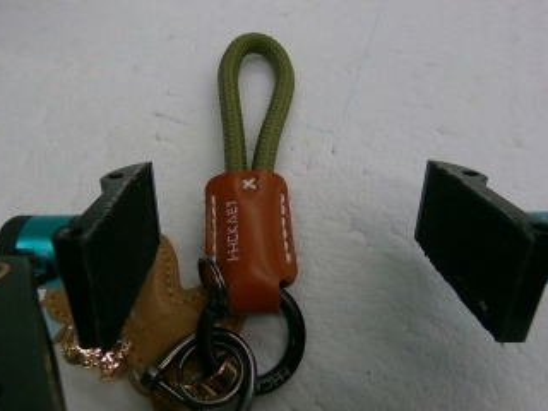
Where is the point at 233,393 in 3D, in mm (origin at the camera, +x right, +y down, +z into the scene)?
(-9, 42, 83)

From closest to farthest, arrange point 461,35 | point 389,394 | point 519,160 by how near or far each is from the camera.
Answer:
1. point 389,394
2. point 519,160
3. point 461,35

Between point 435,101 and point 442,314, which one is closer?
point 442,314

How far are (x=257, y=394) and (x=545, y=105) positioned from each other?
0.134 meters

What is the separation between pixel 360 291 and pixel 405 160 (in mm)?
47

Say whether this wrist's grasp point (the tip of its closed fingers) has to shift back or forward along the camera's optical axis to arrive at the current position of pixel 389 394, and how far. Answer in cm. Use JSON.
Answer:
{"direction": "back", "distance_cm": 2.2}

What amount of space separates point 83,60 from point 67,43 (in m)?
0.014

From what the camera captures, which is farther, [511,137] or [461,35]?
[461,35]

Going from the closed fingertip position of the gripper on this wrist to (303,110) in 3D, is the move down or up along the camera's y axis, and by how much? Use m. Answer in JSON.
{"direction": "up", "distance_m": 0.040}

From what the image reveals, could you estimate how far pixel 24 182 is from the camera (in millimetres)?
122

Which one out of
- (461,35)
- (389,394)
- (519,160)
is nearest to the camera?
(389,394)

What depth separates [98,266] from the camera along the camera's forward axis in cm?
6.8

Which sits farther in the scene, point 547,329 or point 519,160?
point 519,160

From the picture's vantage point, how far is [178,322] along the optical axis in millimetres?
97

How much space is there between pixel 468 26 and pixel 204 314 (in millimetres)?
152

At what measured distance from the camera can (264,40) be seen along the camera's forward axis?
143 mm

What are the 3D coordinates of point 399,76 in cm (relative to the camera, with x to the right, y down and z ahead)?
(4.7, -4.8, 14.1)

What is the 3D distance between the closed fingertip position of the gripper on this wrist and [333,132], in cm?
3.9

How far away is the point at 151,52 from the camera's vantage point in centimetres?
15.0

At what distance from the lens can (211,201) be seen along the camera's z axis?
0.350ft

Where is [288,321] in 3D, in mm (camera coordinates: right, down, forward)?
(4, 30, 96)

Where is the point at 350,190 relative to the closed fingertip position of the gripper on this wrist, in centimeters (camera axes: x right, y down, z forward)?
(2.0, -1.1, 0.5)

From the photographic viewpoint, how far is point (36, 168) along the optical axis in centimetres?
12.4

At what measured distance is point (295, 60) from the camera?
0.146 m

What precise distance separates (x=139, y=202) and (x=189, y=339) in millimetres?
36

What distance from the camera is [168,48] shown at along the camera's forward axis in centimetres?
15.1
